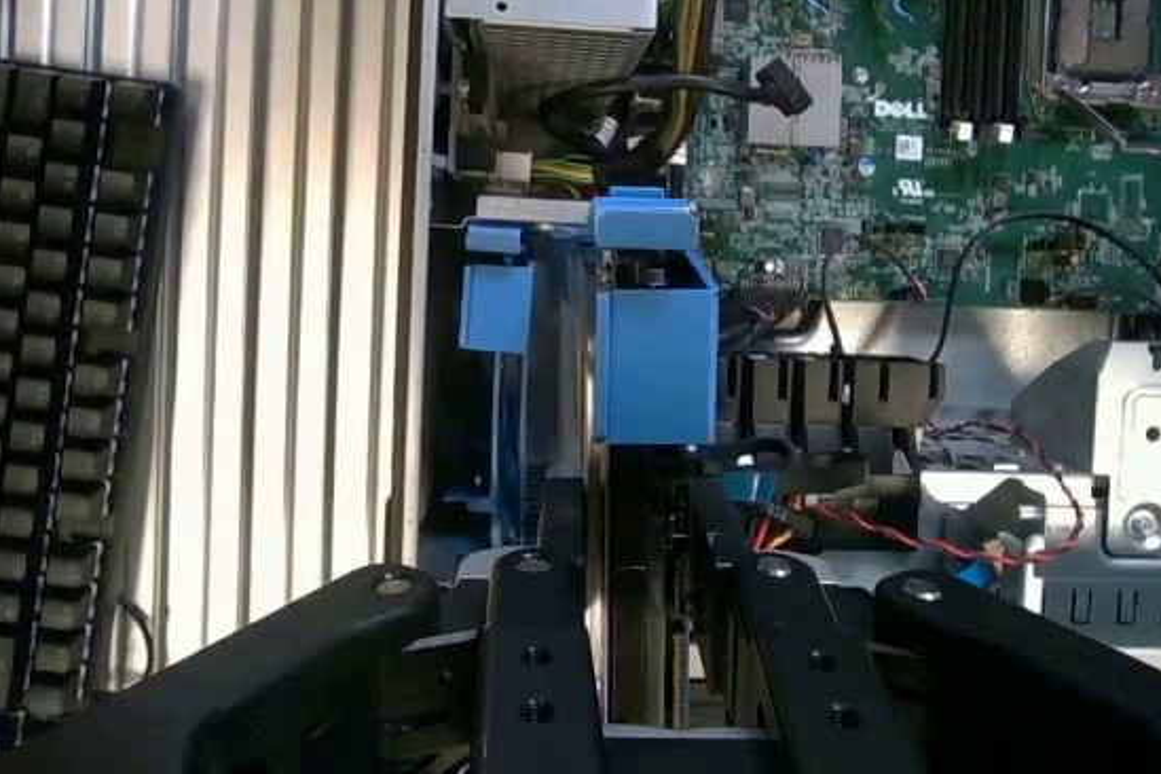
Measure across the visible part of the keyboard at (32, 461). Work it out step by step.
True span ≈ 29.3 cm
Endpoints: (32, 66), (32, 724)
Span in pixels = 724 − 66 = 658 px
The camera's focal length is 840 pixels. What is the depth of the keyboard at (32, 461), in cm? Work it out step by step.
Depth = focal length × true span / span in pixels = 840 × 29.3 / 658 = 37.4 cm
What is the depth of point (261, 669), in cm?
8.4
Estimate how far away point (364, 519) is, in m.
0.408
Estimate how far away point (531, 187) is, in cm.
32.1
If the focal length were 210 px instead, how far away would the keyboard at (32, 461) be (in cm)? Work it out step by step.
Depth = focal length × true span / span in pixels = 210 × 29.3 / 658 = 9.4 cm
